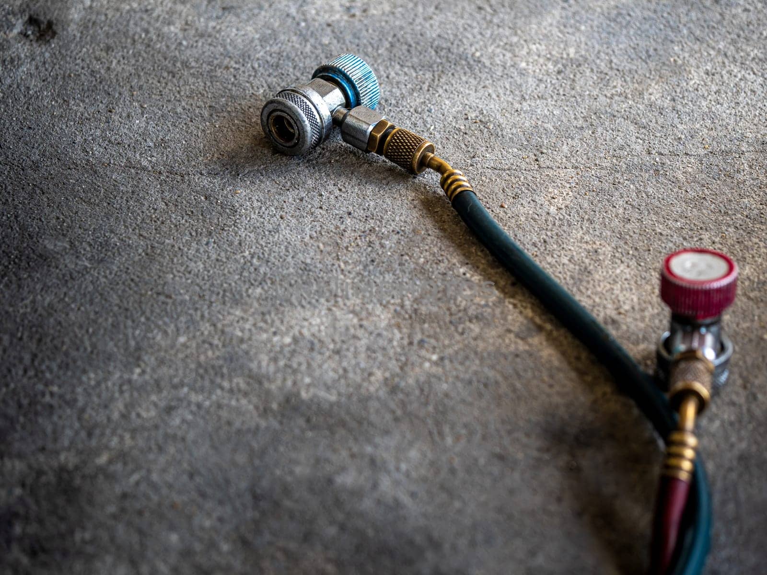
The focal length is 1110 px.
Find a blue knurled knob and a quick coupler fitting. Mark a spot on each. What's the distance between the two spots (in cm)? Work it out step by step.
Blue knurled knob: at (351, 80), depth ~ 54.0 cm
Quick coupler fitting: at (318, 104), depth ~ 52.9 cm
Gap in the image plane ~ 2.1 cm
Depth gap = 54.0 - 52.9 = 1.1 cm
Total distance = sqrt(gap in the image plane**2 + depth gap**2) = sqrt(2.1**2 + 1.1**2) = 2.4 cm
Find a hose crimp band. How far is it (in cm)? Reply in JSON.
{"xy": [680, 455], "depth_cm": 36.4}
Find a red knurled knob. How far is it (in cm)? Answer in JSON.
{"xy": [698, 282], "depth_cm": 37.8}
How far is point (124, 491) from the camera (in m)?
0.395
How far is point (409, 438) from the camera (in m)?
0.409
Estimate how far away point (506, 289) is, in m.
0.464
